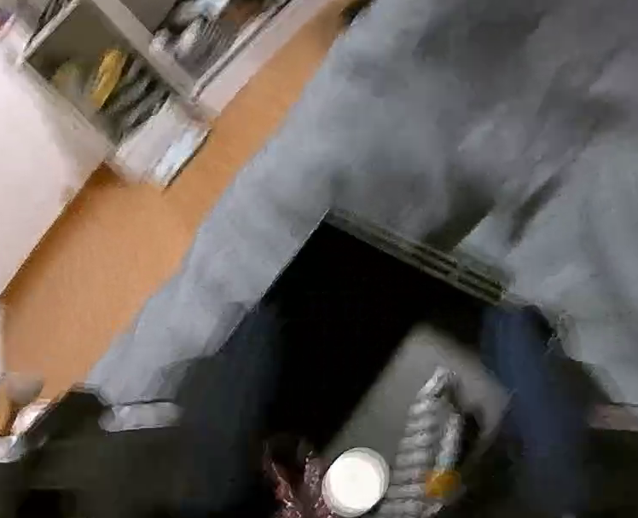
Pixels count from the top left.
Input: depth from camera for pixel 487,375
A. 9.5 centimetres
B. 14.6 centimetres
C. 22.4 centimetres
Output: C.
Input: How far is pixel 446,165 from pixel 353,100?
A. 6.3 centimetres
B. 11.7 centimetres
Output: A.
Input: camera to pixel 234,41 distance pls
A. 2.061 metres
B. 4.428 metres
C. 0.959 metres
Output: A.
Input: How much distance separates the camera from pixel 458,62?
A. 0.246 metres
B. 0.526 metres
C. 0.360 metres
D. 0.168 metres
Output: A.
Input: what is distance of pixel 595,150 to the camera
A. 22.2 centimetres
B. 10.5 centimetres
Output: A.
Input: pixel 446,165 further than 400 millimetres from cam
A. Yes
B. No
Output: B.
